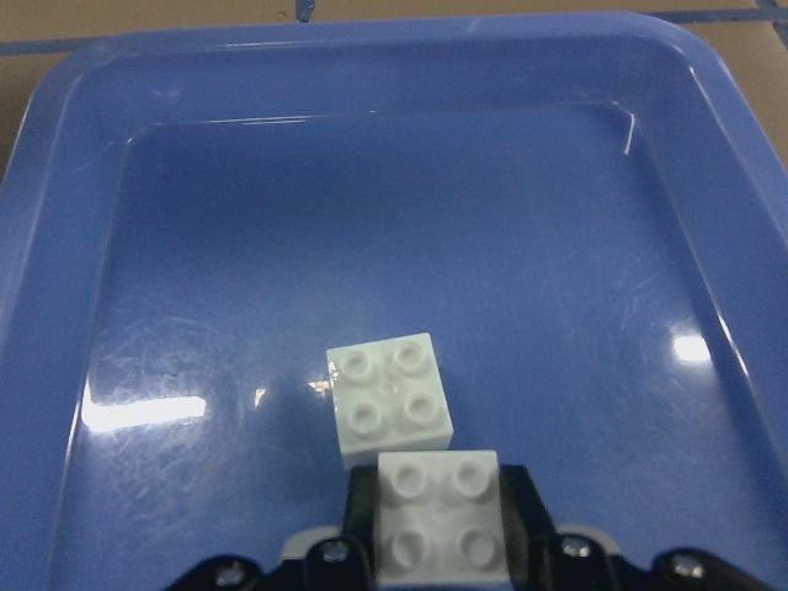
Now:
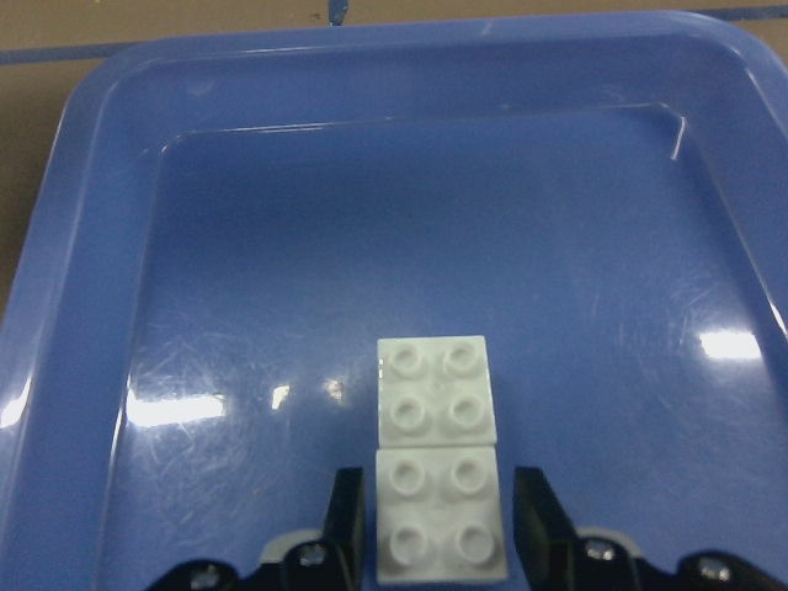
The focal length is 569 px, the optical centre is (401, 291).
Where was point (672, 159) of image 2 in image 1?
[623, 154]
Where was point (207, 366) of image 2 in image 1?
[167, 348]
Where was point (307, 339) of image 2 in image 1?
[266, 325]
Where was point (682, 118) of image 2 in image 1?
[632, 116]
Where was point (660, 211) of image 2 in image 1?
[609, 204]
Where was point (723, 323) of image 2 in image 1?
[664, 310]
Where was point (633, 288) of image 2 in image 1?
[581, 277]
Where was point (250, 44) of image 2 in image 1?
[214, 40]
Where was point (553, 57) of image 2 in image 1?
[508, 56]
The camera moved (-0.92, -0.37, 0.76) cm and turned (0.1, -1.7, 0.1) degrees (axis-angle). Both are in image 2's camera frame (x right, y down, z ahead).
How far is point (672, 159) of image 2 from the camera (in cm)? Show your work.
In image 1: (623, 154)
Lens distortion: small
With the camera's turn undone = (623, 154) rotated by (-0.1, 1.7, -0.1) degrees = (642, 153)
Disparity in x = 642 - 672 = -30 px
Pixels from centre = 642 - 401 = 241 px
Depth = (focal length · move right - pixels from centre · move ahead) / disparity = (569 · (-0.92) - 241 · 0.76) / (-30) = (-523.48 - 183.16) / (-30) = -706.64 / (-30) = 23.6 cm
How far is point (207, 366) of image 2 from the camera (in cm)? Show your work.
In image 1: (167, 348)
Lens distortion: small
With the camera's turn undone = (167, 348) rotated by (-0.1, 1.7, -0.1) degrees = (187, 349)
Disparity in x = 187 - 207 = -20 px
Pixels from centre = 187 - 401 = -214 px
Depth = (focal length · move right - pixels from centre · move ahead) / disparity = (569 · (-0.92) - (-214) · 0.76) / (-20) = (-523.48 - (-162.64)) / (-20) = -360.84 / (-20) = 18.0 cm
